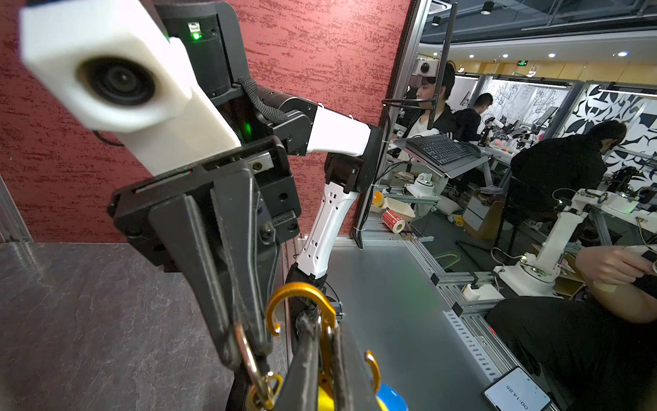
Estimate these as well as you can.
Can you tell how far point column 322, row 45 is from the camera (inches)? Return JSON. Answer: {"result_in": 23.7}
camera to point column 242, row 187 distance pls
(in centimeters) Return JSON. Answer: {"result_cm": 12.2}
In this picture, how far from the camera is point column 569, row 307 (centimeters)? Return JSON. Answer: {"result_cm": 66.2}
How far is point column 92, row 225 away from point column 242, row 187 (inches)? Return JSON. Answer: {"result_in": 34.4}
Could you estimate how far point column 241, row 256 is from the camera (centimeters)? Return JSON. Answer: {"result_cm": 10.7}
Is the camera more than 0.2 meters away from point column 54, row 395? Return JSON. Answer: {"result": true}
